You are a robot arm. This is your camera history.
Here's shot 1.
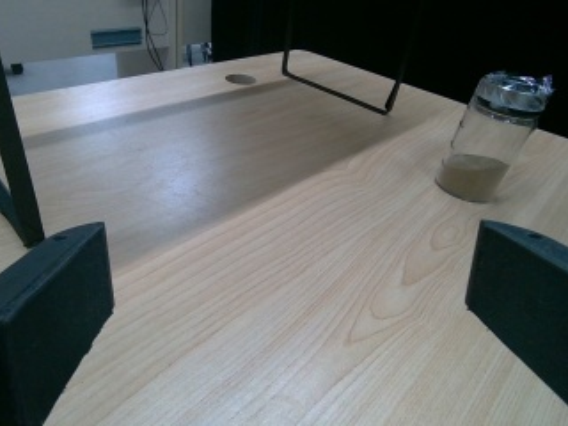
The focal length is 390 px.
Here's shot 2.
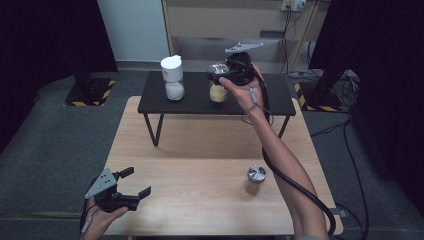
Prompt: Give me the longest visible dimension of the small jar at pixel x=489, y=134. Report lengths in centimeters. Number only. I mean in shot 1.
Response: 13.8

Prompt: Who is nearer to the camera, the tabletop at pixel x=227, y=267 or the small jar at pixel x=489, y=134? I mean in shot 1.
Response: tabletop

